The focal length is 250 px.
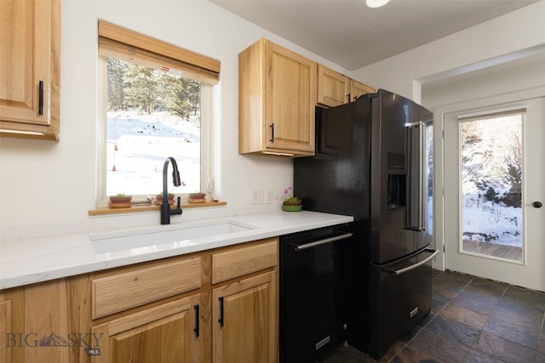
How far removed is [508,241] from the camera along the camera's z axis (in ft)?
9.09

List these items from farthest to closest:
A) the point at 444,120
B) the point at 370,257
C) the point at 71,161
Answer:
the point at 444,120, the point at 370,257, the point at 71,161

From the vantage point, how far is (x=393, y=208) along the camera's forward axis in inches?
68.0

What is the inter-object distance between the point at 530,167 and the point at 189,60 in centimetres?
349

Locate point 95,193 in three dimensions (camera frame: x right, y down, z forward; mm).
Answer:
(-1005, 68, 1400)

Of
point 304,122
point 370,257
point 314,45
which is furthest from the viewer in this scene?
point 314,45

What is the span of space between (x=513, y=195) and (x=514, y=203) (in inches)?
3.3

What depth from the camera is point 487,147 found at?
2.89 meters

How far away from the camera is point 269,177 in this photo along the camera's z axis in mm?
2205

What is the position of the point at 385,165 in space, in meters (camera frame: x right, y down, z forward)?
(0.76, -0.11, 1.67)

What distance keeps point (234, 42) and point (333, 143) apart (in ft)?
3.75

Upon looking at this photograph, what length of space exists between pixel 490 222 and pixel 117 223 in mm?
3759

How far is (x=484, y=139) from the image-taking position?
115 inches

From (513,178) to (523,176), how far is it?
0.08m

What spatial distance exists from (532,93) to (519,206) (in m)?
1.20

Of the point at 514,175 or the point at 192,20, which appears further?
the point at 514,175

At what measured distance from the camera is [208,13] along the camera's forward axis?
186 centimetres

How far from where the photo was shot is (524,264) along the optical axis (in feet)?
8.70

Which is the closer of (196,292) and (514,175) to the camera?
(196,292)

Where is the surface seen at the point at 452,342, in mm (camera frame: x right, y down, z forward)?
(1307, 1168, 1787)

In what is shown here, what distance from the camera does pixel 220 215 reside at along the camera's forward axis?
189 centimetres

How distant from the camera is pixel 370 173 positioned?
1666 millimetres

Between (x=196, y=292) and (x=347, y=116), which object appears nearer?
(x=196, y=292)
